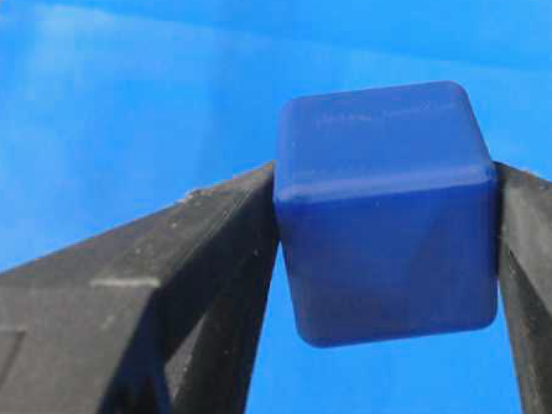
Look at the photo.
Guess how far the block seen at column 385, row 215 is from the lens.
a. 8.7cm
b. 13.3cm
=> b
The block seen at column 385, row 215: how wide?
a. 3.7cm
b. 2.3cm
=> a
